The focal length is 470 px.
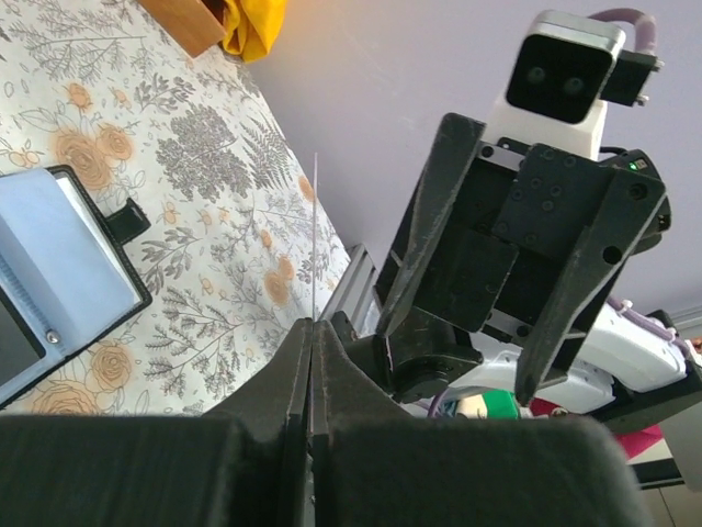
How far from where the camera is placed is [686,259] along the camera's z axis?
68.6 centimetres

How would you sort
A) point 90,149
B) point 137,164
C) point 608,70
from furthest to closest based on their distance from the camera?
point 137,164, point 90,149, point 608,70

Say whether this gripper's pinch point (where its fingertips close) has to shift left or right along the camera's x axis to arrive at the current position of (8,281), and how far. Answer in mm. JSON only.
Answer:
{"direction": "left", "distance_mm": 162}

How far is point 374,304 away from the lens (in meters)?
0.688

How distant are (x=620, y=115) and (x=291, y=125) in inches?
17.20

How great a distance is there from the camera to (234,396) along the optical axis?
85mm

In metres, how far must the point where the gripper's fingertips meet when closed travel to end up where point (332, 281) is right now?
0.467

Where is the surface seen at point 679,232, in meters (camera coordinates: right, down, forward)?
(0.449, -0.043, 0.672)

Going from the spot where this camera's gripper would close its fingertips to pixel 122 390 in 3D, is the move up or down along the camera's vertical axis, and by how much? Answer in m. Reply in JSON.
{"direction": "down", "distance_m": 0.055}

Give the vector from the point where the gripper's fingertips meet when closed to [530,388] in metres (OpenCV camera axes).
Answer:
(0.076, 0.024, 0.023)

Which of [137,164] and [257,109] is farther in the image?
[257,109]

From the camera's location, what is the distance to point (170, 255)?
35.1cm

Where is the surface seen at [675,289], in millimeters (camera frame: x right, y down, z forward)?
(468, 38, 709)

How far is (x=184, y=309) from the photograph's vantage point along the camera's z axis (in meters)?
0.344

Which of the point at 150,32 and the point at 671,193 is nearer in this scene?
the point at 150,32

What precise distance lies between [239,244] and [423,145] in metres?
0.348

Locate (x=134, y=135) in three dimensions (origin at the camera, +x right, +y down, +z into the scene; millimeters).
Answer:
(-174, -102, 366)

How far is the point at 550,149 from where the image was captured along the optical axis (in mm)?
234

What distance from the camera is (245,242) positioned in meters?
0.457

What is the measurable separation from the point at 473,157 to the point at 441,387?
24.2cm

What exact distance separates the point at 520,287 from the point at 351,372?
17.6 centimetres

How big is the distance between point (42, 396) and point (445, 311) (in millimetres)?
210

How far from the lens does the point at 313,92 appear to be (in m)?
0.670

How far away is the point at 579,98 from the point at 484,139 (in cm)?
4.7

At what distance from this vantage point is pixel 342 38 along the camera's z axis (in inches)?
25.14

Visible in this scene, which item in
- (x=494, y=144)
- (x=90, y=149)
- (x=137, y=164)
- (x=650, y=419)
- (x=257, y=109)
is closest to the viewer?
(x=494, y=144)
